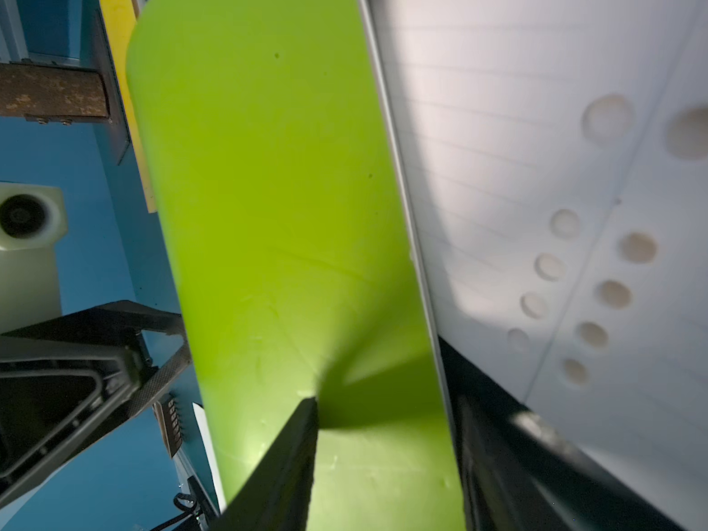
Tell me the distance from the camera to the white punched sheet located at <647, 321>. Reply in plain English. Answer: It's 5.4 cm away.
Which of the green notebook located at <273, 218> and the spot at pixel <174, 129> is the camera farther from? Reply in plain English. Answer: The spot at pixel <174, 129> sits farther back.
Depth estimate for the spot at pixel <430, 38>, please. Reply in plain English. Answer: Its depth is about 7.2 cm.
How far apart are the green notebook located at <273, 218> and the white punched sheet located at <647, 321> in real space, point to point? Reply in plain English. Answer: ~9.8 cm
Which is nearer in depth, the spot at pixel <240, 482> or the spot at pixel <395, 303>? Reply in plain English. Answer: That's the spot at pixel <395, 303>.
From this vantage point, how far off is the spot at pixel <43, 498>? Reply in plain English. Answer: 63.1 cm, roughly.
